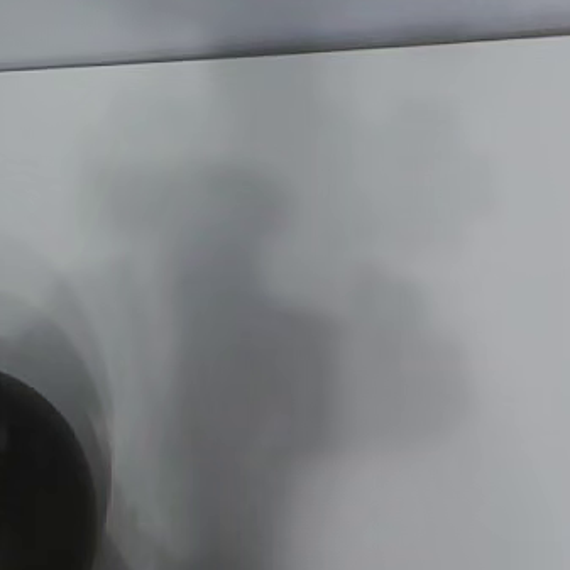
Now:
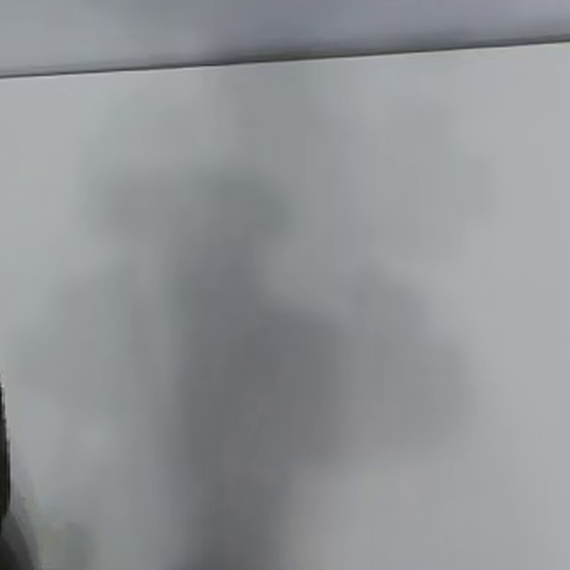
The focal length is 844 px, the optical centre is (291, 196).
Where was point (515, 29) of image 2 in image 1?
[515, 23]
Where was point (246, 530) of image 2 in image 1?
[245, 522]
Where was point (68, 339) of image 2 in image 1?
[69, 332]
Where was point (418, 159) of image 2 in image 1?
[418, 154]
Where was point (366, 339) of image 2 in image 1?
[365, 333]
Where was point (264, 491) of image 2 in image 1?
[263, 484]
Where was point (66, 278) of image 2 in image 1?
[67, 271]
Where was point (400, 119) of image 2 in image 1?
[399, 113]
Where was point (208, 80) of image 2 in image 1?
[209, 73]
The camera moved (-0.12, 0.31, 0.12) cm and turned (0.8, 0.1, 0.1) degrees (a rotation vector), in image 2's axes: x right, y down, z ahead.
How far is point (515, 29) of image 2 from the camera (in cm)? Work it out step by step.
Match in image 1: (515, 23)
Lens distortion: small
Without the rotation = (515, 23) rotated by (-0.8, -0.1, -0.1) degrees = (513, 35)
Shift in y = 35 − 29 = 6 px, too small to triangulate
Depth by eye ≈ 50.0 cm
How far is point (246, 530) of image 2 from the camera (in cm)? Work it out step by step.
Match in image 1: (245, 522)
Lens distortion: small
Without the rotation = (245, 522) rotated by (-0.8, -0.1, -0.1) degrees = (244, 536)
Shift in y = 536 − 530 = 6 px, too small to triangulate
Depth by eye ≈ 40.7 cm
